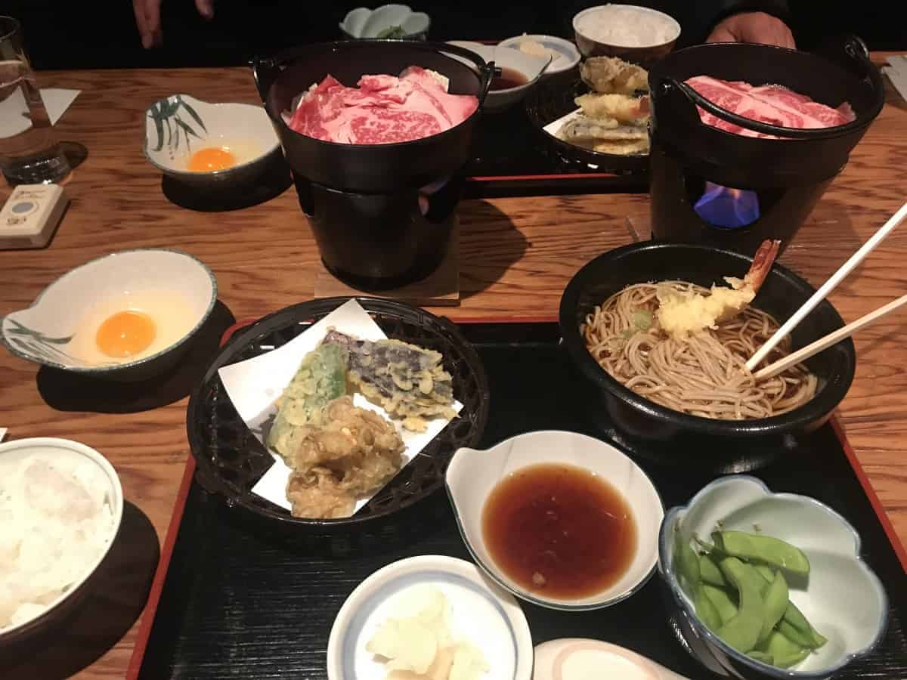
The black serving basket at column 251, row 458 — depth? Use cm. The depth is 55.2 cm.
Which sits closer to the camera, the white parchment paper at column 280, row 372 or the black bowl at column 690, row 429, in this frame? the black bowl
Tell me how far it is between the bowl of soba noodles at column 698, row 353 and the black bowl at column 690, row 429. Use cm. Just about 10.8 cm.
Depth to the small condiment dish at column 567, row 452, please. Use cm. Somewhere near 56.0 cm.
Tell me the distance from the viewpoint to the bowl of soba noodles at column 698, row 353. Use cm. Approximately 58.9 cm.
Quick sanity check: point column 64, row 290 more than 40 cm out from the camera? Reply YES or NO. YES.
